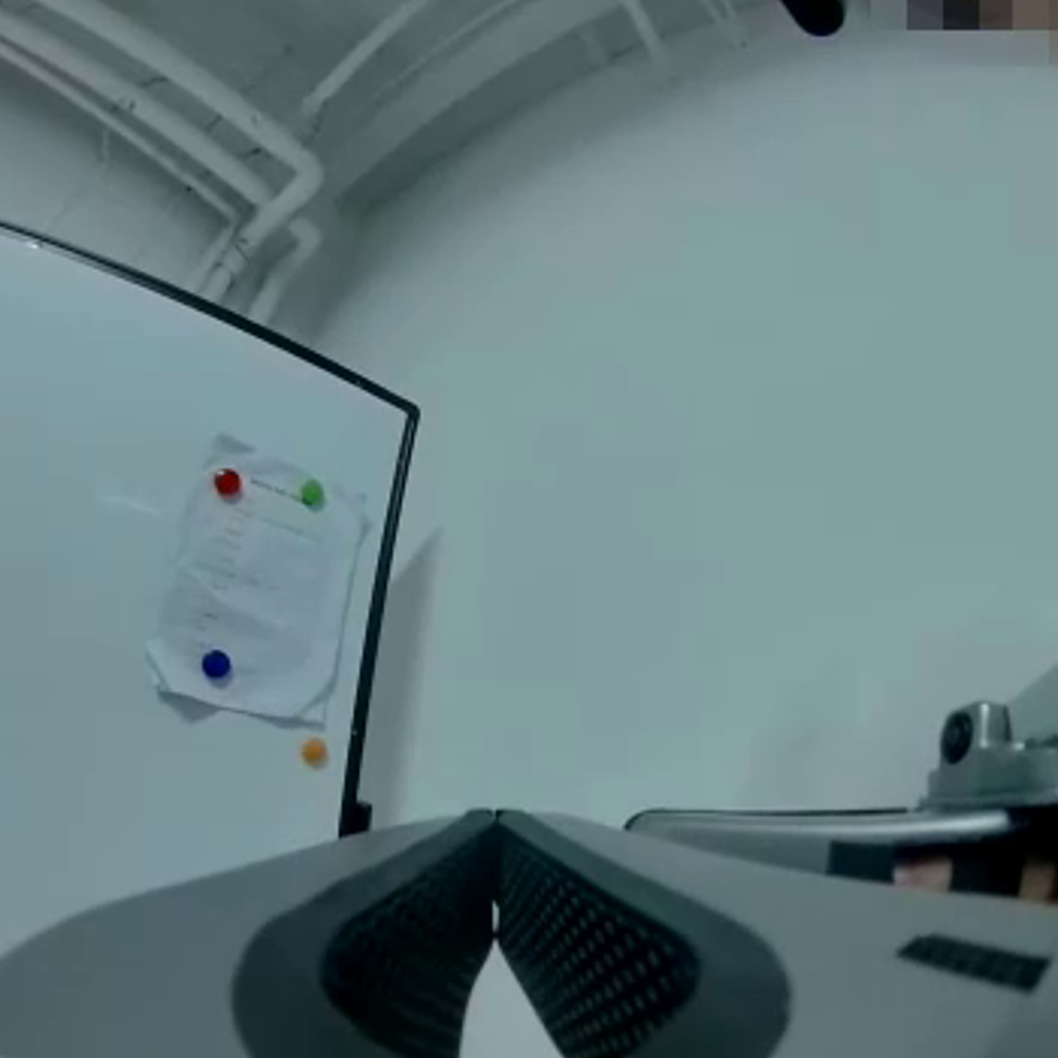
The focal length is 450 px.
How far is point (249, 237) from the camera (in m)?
1.245
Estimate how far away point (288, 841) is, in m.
0.455
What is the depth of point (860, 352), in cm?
47.4
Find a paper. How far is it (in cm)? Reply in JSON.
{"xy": [264, 563], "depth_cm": 49.0}
